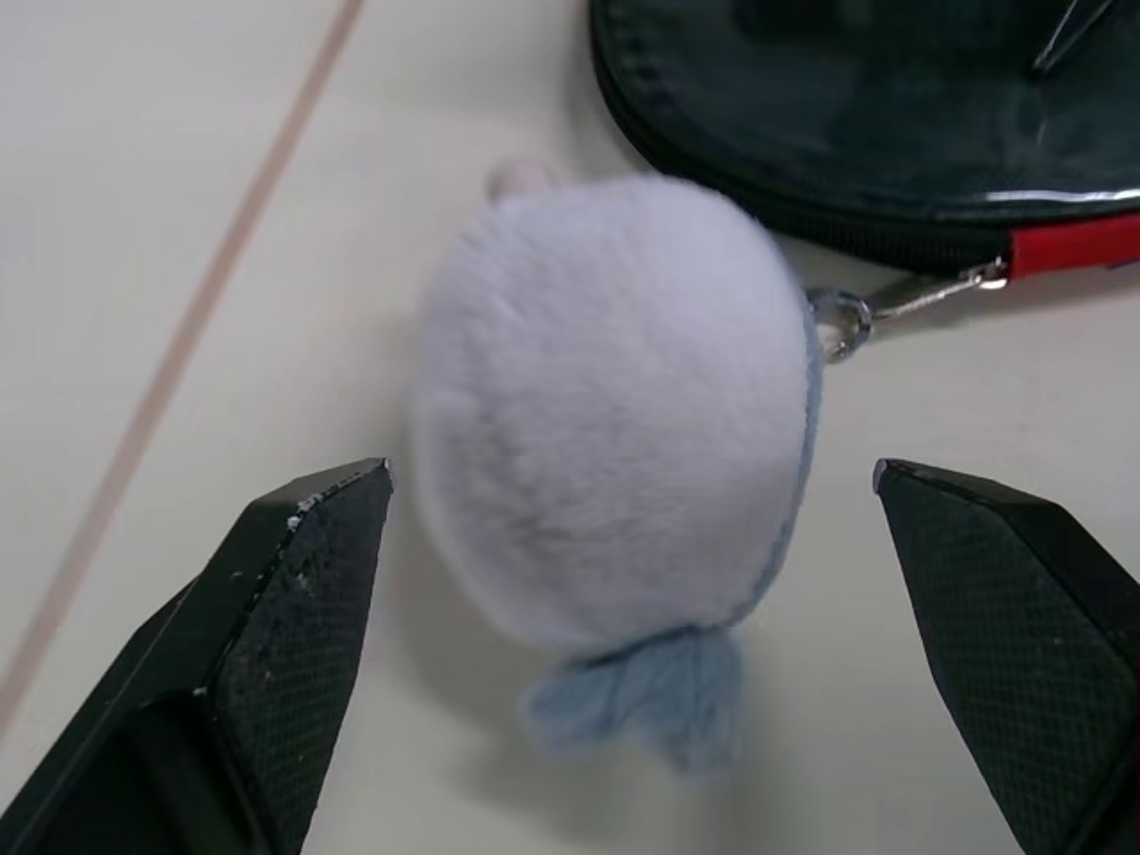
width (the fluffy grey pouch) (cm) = 5.8
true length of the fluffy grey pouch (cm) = 9.1
